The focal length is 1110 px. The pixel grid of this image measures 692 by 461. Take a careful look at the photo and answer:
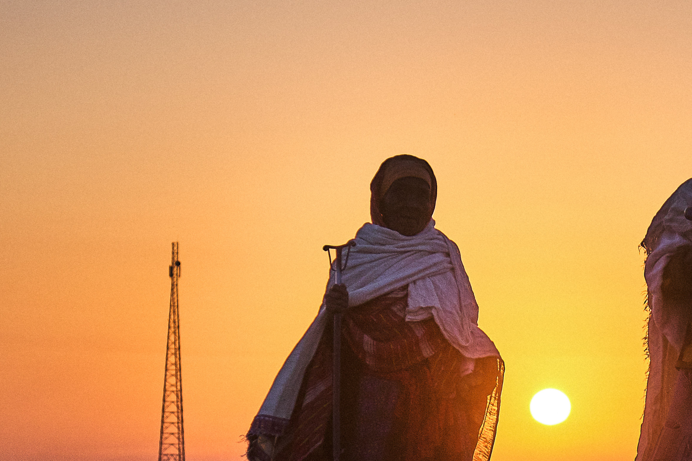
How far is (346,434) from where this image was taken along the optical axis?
18.5 feet

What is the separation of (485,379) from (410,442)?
1.85ft

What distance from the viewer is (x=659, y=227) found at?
6037mm

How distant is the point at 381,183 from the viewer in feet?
19.5

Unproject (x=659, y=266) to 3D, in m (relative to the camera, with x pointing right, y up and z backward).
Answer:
(1.72, -0.20, -6.00)

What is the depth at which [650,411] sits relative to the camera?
5.90m

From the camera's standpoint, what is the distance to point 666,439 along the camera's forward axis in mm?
5725

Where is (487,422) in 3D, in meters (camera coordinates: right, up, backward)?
(0.78, -1.05, -5.98)

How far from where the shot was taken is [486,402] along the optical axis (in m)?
5.93

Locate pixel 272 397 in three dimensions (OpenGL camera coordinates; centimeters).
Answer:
(-38, -86, -571)

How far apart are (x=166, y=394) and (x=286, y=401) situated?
46.3 metres

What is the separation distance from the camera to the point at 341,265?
5885 millimetres

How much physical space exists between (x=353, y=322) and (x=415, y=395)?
51 cm

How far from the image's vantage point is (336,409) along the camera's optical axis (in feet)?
18.0

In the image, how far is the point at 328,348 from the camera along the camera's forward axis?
19.1ft

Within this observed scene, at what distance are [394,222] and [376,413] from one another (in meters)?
1.01
